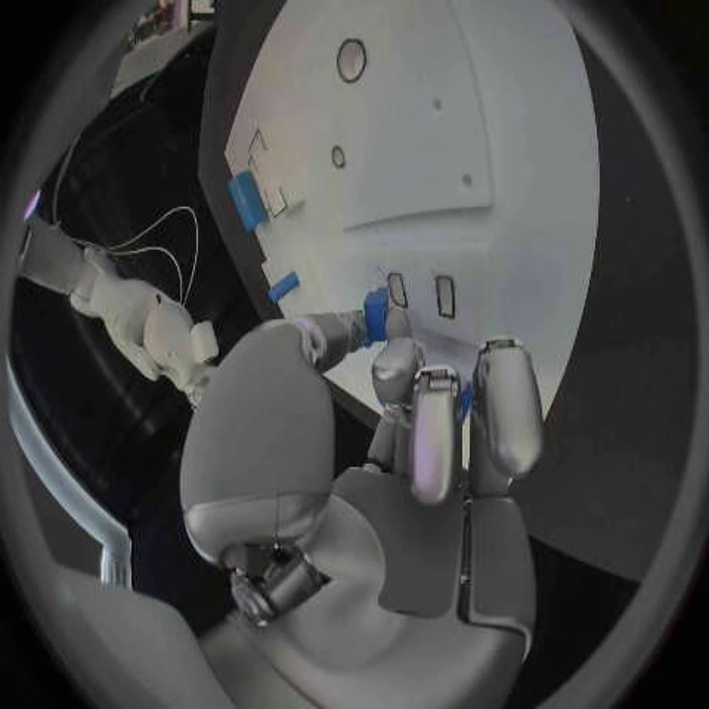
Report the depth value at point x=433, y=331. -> About 0.137 m.
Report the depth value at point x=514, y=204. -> About 0.065 m.
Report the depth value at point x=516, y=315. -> About 0.092 m.
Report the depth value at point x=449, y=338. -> About 0.139 m.
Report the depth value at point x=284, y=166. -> About 0.139 m.
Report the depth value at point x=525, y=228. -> About 0.067 m.
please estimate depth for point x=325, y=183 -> It's roughly 0.129 m from the lens.
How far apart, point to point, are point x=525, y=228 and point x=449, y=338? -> About 0.082 m, straight-line.
